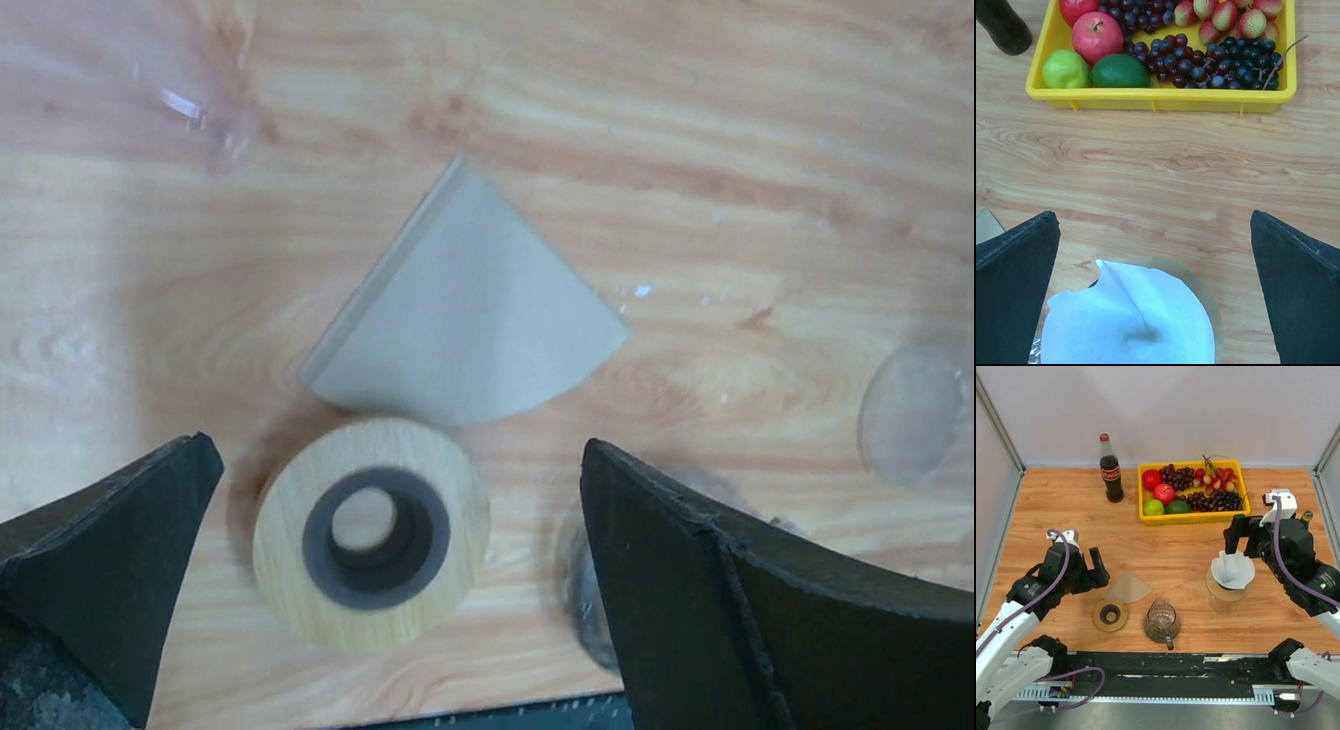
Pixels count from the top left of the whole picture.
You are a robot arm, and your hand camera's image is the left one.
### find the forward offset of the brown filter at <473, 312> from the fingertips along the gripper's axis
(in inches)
4.8in

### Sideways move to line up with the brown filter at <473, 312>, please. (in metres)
0.035m to the right

